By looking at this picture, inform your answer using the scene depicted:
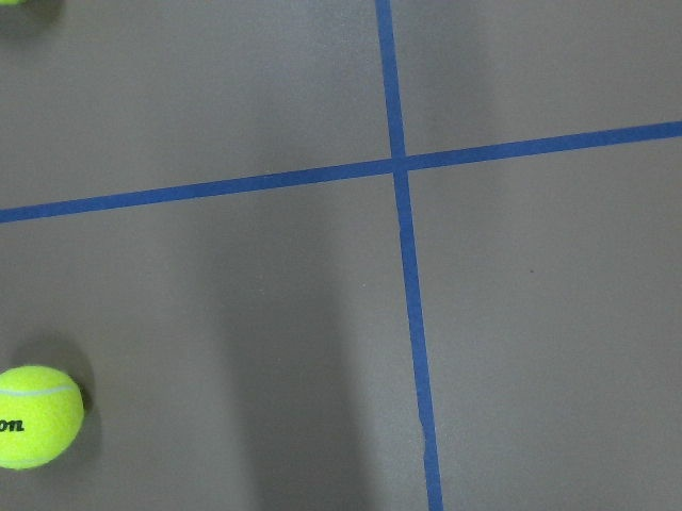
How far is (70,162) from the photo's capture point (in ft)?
1.211

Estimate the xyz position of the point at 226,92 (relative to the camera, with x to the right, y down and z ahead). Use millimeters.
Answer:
(-83, -117, 355)

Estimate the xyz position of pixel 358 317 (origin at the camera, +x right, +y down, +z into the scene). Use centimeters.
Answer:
(1.2, 4.6, 35.1)

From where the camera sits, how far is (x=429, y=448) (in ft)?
1.147

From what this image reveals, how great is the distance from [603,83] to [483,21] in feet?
0.298

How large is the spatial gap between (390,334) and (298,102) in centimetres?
17.8

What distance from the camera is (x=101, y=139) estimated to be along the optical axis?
366 millimetres

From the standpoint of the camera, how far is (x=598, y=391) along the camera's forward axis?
0.337m

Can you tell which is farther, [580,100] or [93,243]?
[93,243]

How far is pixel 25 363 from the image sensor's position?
14.89 inches

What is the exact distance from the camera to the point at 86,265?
1.216 feet

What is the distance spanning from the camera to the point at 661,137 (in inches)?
12.83

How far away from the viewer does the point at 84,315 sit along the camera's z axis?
1.221ft

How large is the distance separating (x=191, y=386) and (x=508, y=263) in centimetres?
24.7

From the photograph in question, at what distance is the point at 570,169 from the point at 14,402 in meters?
0.399

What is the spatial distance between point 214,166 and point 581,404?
0.308m

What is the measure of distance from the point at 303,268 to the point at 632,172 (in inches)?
9.20

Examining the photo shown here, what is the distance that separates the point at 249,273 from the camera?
35.8 cm

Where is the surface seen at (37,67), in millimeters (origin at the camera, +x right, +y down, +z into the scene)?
(-229, -141, 369)

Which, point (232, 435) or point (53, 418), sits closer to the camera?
point (53, 418)

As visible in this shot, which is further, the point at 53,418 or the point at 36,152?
the point at 36,152
